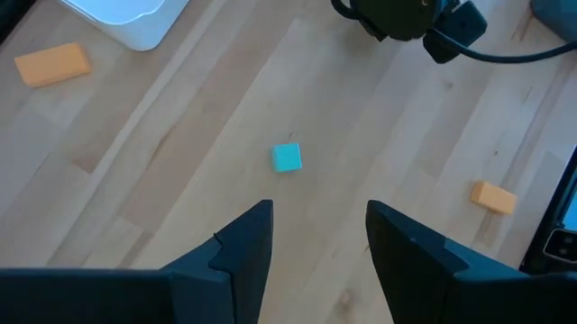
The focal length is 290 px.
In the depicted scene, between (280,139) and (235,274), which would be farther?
(280,139)

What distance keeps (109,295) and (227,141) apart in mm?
328

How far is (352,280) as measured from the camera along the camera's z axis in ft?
1.250

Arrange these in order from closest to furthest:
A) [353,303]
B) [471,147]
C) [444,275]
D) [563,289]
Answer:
[563,289], [444,275], [353,303], [471,147]

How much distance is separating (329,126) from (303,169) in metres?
0.067

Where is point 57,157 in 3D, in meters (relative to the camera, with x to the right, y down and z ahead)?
(-0.258, -0.008, 0.319)

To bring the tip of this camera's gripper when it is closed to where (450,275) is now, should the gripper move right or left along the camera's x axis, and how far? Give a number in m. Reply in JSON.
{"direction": "right", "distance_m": 0.022}

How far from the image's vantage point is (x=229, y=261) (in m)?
0.064

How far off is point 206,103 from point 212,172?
0.084m

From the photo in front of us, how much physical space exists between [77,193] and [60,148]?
53 mm

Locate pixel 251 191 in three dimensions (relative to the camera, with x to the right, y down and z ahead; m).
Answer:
(-0.049, 0.032, 0.359)

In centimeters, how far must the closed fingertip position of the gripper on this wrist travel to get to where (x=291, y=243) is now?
26.9

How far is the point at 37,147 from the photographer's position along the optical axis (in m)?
0.315

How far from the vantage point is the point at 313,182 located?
37.5 cm

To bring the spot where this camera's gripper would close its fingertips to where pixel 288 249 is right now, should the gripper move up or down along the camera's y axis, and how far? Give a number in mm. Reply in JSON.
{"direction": "down", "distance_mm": 87}

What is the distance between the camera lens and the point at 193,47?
0.352 meters

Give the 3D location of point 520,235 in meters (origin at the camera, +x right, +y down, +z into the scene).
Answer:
(0.348, 0.106, 0.437)

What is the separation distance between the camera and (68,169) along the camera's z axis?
1.051ft

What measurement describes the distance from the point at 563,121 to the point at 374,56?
336mm

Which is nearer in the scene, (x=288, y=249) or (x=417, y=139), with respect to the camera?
(x=288, y=249)

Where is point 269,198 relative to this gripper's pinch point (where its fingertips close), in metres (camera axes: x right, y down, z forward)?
(-0.038, 0.022, 0.254)

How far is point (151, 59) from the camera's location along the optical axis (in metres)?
0.342

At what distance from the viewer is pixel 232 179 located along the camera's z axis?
0.355m

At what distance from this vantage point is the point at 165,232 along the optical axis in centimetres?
33.8

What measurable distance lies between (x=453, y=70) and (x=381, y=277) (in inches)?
16.89

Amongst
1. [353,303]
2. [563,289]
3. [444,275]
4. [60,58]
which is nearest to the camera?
[563,289]

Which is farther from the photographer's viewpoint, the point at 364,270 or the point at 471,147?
the point at 471,147
